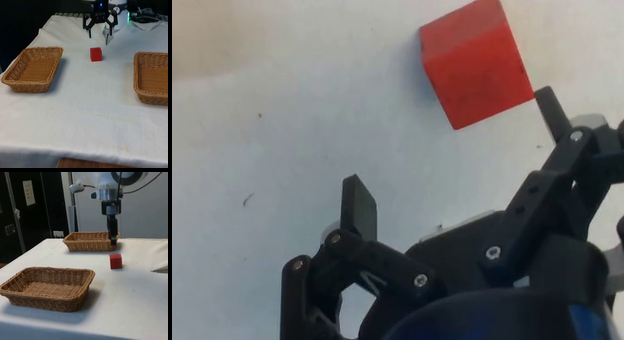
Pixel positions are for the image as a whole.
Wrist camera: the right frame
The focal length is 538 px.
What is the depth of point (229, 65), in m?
0.355
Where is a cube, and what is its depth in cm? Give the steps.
Location: (478, 60)
Endpoints: (430, 79), (516, 44)
Apparent span = √((516 - 430)² + (79 - 44)²) = 93 px
True span ≈ 4.8 cm
Distance = focal length · true span / apparent span = 538 · 4.8 / 93 = 27.8 cm
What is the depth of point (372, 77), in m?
0.358
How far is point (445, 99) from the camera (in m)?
0.308
